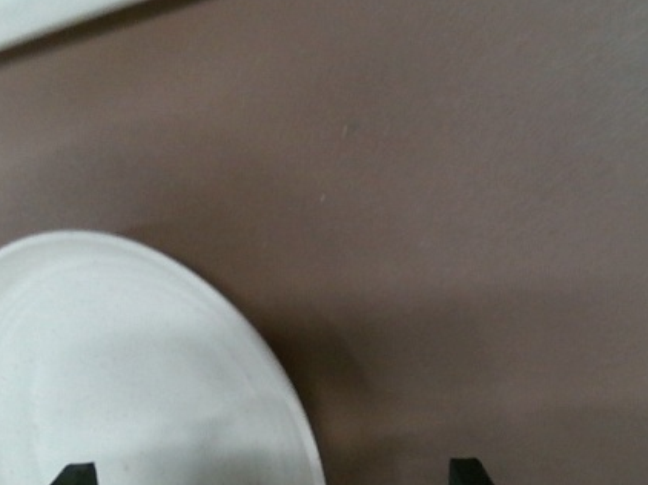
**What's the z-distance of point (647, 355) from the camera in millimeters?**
About 172 millimetres.

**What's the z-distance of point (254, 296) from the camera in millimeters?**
About 216 millimetres.

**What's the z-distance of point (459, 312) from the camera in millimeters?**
About 190 millimetres.

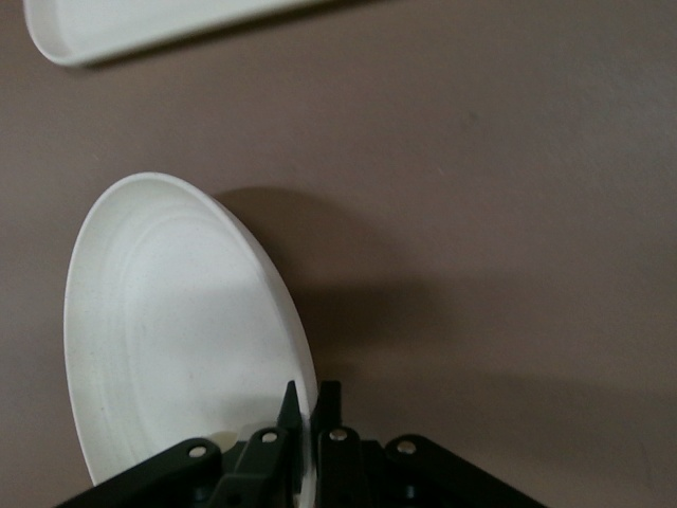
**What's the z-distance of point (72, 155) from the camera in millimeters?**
About 264 millimetres.

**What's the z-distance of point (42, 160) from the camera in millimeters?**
About 275 millimetres.

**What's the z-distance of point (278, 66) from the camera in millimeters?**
About 205 millimetres.

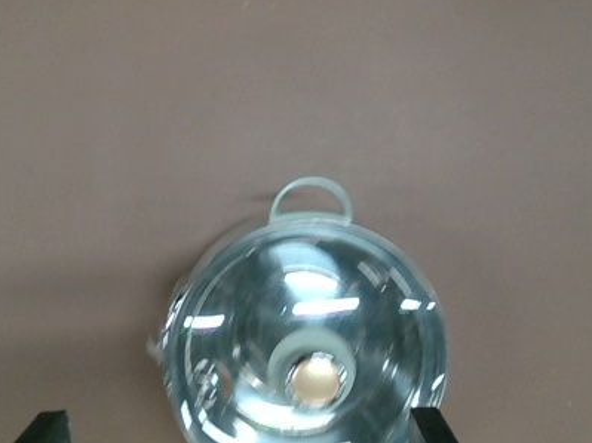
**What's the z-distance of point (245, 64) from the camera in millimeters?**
About 608 millimetres.

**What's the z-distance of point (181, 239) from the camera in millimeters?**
About 609 millimetres.

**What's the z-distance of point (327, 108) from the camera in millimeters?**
About 618 millimetres.

